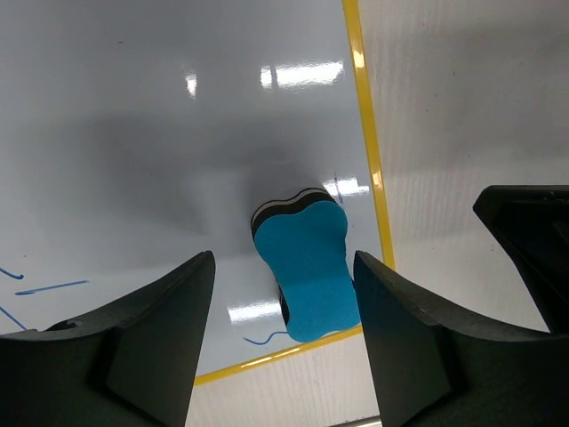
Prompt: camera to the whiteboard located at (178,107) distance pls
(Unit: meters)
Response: 0.139 meters.

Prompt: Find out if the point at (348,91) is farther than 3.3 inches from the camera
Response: Yep.

